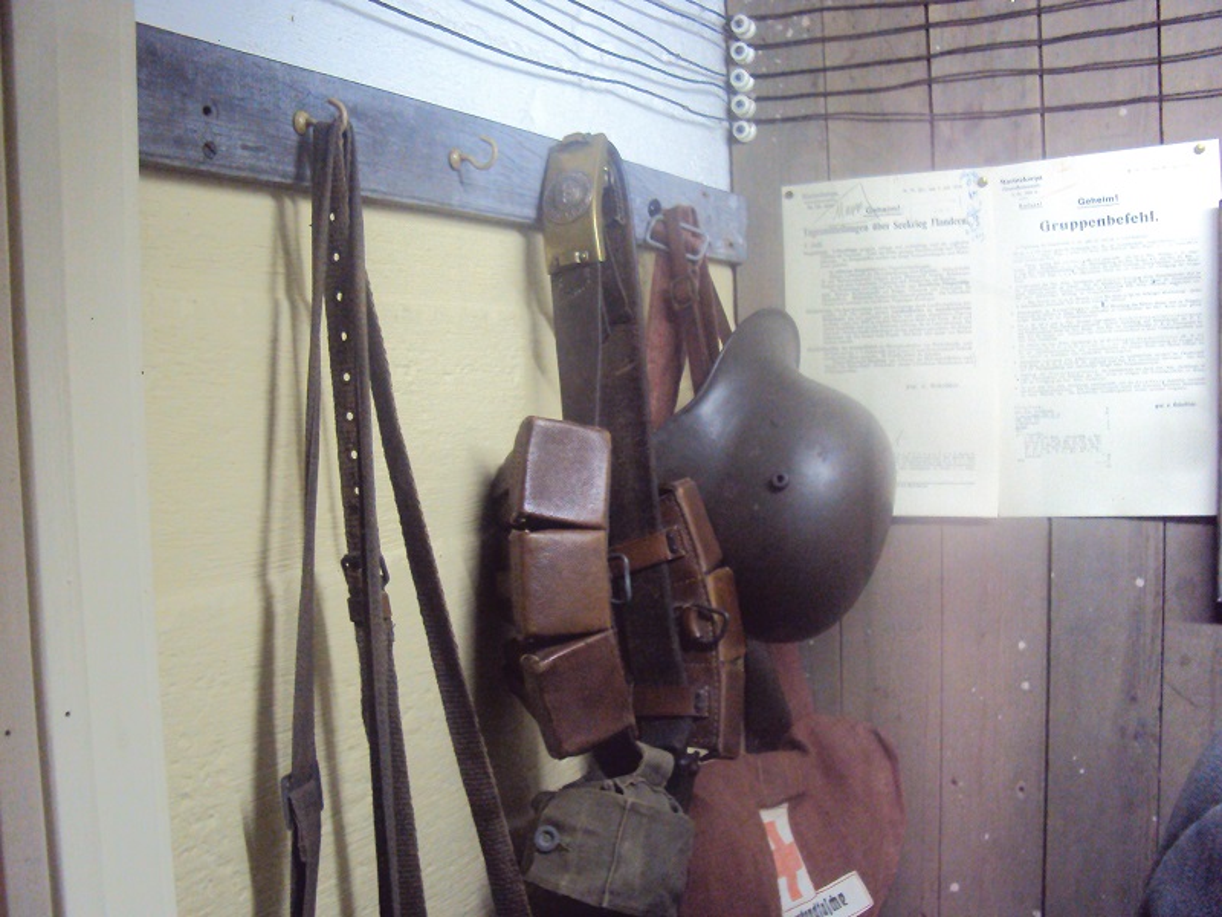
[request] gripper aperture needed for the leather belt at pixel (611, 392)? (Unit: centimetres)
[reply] ~4.9 cm
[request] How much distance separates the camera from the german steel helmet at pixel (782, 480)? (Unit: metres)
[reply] ~0.825 m
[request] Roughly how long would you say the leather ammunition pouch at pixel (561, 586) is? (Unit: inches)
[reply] ~6.9 in
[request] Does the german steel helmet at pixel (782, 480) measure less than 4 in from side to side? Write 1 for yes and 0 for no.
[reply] 0
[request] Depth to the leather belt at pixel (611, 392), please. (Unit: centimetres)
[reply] ~77.5 cm
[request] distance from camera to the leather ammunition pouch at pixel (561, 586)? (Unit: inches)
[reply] ~26.6 in
